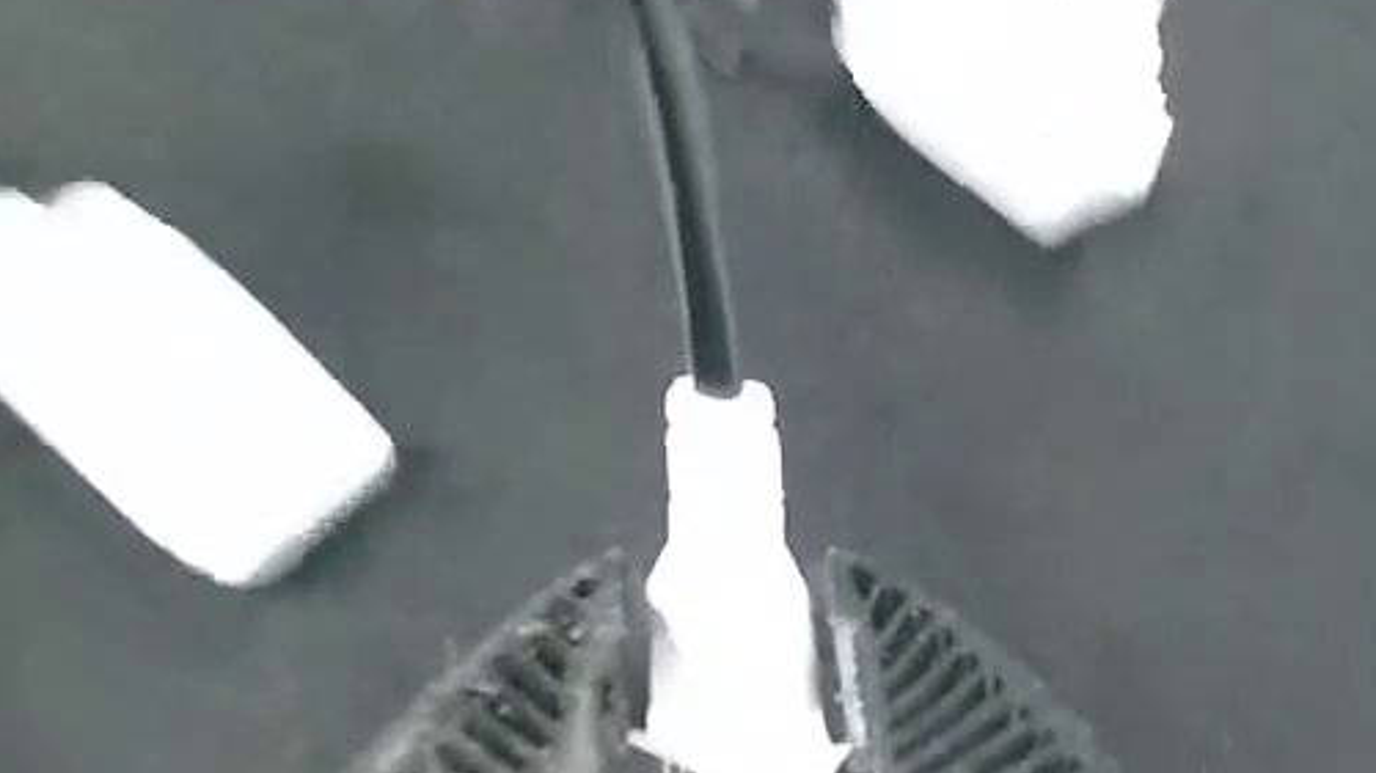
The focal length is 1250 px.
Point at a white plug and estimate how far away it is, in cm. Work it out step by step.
Position in the image: (1016, 72)
Edges: (864, 91), (1162, 57)
Apparent span = √((1162 - 864)² + (91 - 57)²) = 300 px
Physical span ≈ 5.7 cm
Depth = focal length · physical span / apparent span = 1250 · 5.7 / 300 = 23.8 cm
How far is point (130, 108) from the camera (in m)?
0.190
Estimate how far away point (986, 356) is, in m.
0.225
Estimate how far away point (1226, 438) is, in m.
0.236
